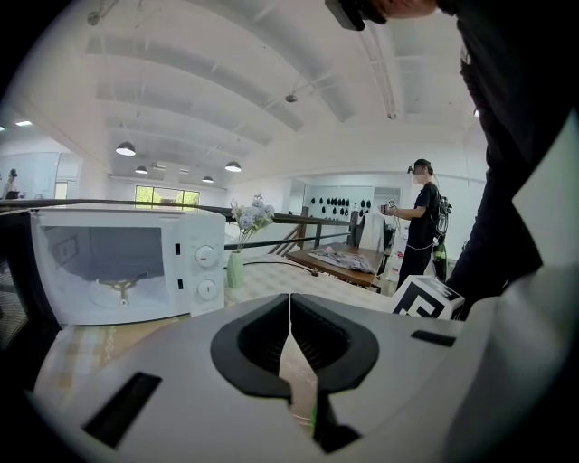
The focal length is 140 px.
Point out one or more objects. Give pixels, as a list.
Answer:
- white microwave (126,267)

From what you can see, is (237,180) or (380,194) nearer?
(380,194)

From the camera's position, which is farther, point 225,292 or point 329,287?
point 329,287

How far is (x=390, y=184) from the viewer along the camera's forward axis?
354.3cm

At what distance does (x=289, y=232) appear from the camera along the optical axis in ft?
11.781

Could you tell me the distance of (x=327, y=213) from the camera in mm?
4992

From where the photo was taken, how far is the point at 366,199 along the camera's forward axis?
4.005m

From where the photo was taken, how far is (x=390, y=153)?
7.296 feet

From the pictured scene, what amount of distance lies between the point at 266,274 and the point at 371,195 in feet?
14.754

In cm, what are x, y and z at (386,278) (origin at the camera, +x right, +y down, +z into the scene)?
(227.1, 113.9, 266.3)

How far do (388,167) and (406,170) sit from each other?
36.7cm

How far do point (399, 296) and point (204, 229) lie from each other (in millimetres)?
335

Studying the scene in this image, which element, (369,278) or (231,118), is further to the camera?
(231,118)

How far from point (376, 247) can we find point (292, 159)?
3403 mm

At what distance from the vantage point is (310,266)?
2.914 ft

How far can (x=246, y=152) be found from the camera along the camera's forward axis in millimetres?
4853

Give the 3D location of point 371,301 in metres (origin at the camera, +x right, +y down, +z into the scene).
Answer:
(0.317, 0.278, 0.440)

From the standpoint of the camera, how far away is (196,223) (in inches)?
9.19
